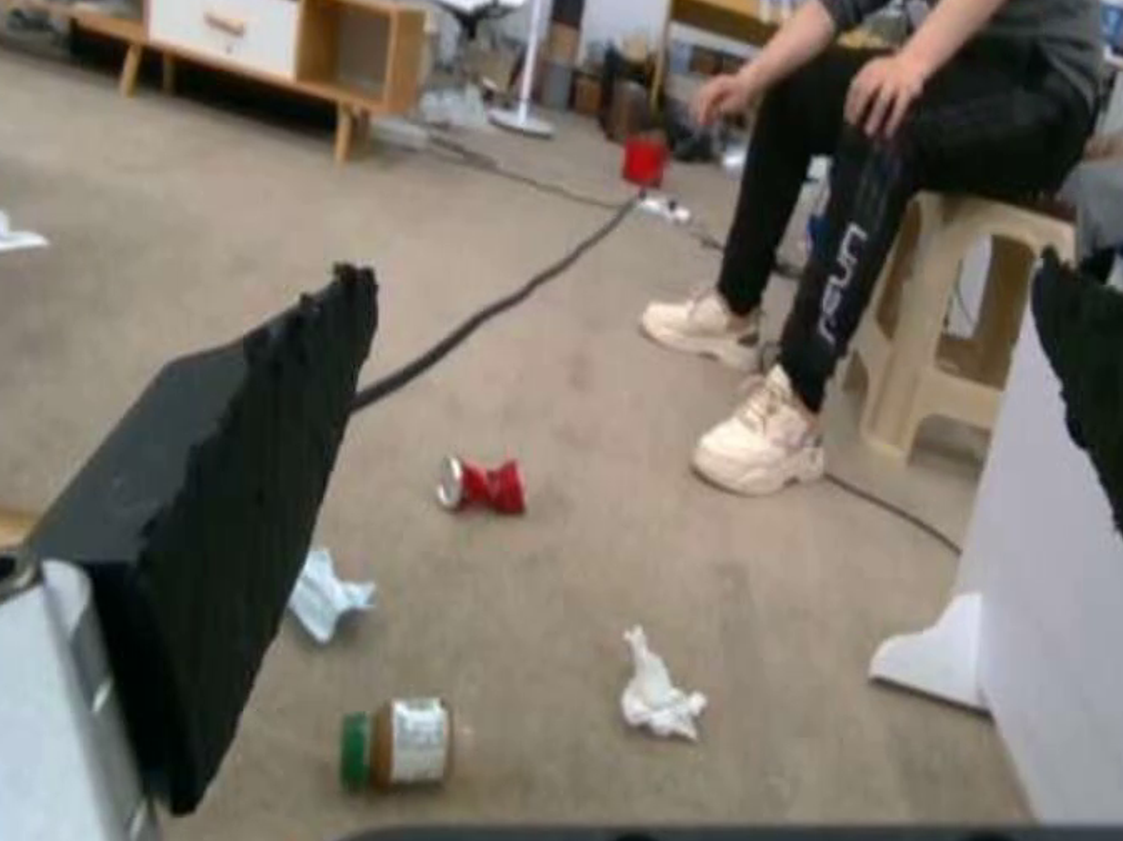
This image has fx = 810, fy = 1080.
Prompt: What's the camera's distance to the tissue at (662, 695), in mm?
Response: 838 mm

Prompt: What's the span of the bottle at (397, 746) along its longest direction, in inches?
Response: 3.7 in

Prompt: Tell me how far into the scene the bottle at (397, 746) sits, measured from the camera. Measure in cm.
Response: 67.0 cm

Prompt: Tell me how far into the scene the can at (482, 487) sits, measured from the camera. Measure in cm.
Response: 107.2 cm

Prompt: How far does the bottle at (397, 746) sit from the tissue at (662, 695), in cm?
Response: 28.1 cm

